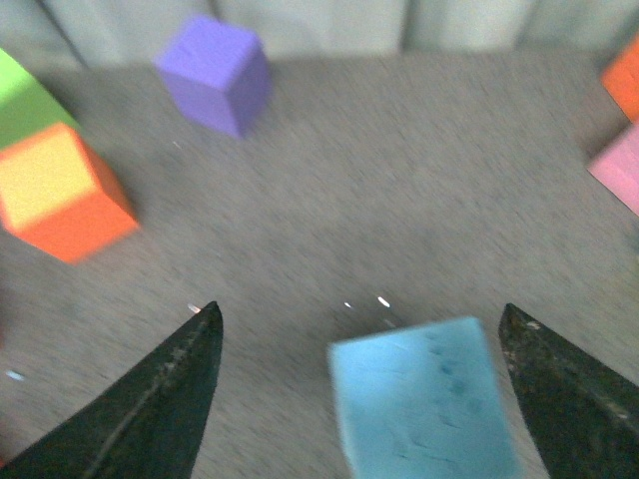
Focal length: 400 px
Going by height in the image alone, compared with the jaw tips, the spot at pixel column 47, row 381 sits lower.
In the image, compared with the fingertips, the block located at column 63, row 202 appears higher.
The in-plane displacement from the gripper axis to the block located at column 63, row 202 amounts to 0.170 m to the left and 0.033 m down.
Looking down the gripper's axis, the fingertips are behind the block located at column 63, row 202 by 0.149 m.
